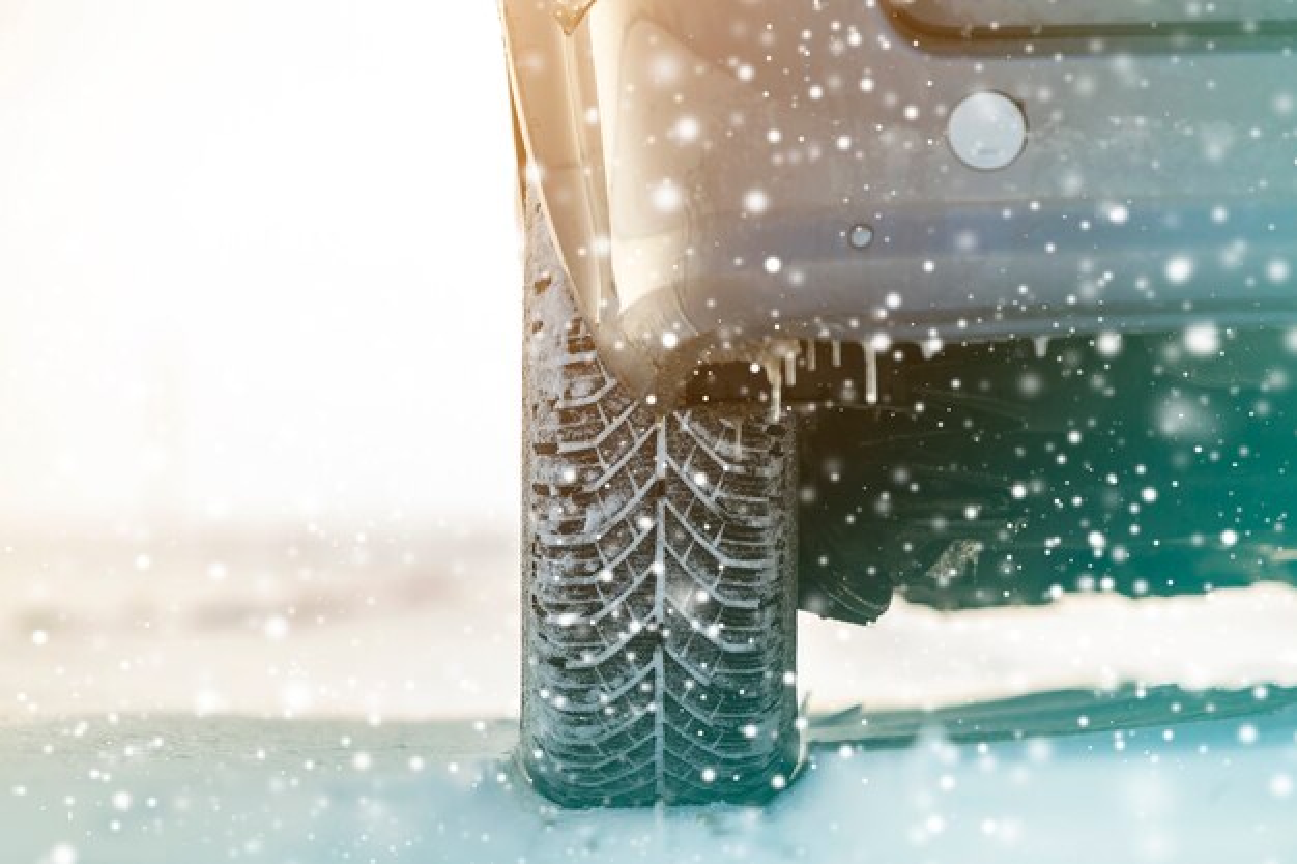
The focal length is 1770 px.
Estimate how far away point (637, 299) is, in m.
1.151
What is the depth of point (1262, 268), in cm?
108.3
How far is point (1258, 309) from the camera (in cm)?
109.9
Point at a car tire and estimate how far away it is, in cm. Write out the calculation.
Location: (649, 579)
Edges: (533, 197), (695, 802)
Span in pixels = √((695 − 533)² + (802 − 197)²) = 626 px
True span ≈ 51.0 cm
Distance = focal length × true span ÷ span in pixels = 1770 × 51.0 ÷ 626 = 144.2 cm
